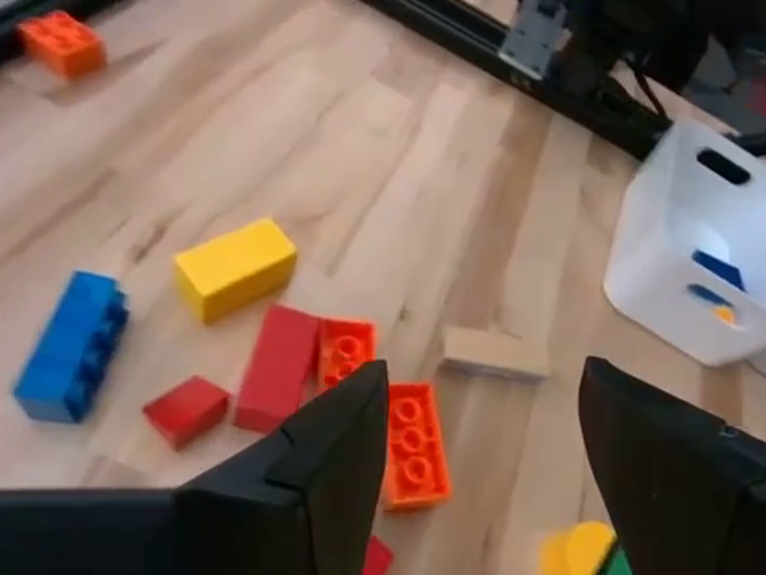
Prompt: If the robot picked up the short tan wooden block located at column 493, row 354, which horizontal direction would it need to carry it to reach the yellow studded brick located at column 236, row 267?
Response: left

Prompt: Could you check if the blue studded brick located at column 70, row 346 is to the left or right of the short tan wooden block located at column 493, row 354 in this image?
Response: left

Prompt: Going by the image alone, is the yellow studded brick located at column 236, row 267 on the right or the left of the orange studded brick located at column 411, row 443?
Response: left

